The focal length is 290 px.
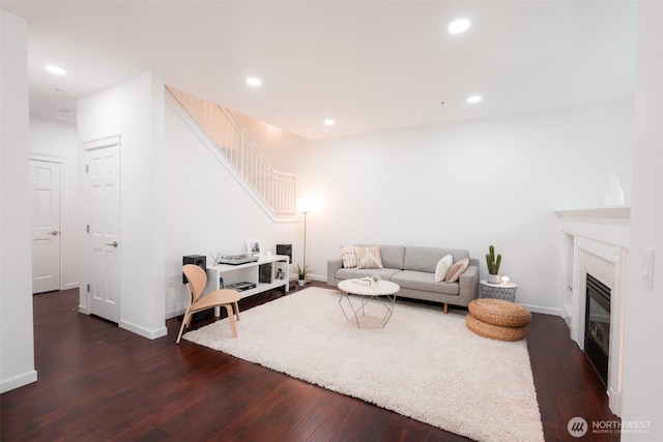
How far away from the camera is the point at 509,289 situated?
392 centimetres

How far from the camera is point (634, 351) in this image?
3.47 ft

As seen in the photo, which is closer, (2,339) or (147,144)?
(2,339)

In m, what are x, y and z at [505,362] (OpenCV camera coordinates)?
(1.59, 1.30, 2.67)

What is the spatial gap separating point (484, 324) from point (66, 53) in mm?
5069

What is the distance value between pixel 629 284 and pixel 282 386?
2.22m

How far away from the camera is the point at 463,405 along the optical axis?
81.4 inches

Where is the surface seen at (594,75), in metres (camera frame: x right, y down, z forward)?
(2.76, -1.53, 3.06)

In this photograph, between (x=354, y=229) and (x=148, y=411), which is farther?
(x=354, y=229)

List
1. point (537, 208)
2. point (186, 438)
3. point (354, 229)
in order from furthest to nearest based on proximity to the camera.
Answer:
point (354, 229), point (537, 208), point (186, 438)

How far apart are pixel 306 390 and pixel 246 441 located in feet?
1.99

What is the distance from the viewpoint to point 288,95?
3707 millimetres

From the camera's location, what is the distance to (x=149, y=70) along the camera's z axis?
3074mm

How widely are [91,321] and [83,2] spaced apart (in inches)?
132

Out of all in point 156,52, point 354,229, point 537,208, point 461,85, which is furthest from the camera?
point 354,229

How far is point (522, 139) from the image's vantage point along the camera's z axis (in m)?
4.29

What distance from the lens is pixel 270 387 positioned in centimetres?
230

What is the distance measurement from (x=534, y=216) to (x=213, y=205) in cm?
469

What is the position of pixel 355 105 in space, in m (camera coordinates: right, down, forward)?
(0.33, -1.59, 3.99)

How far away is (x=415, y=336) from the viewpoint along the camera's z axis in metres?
3.22

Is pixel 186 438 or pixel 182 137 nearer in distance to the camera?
pixel 186 438

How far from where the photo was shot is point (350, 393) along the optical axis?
7.22 ft

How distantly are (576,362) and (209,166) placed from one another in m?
4.82
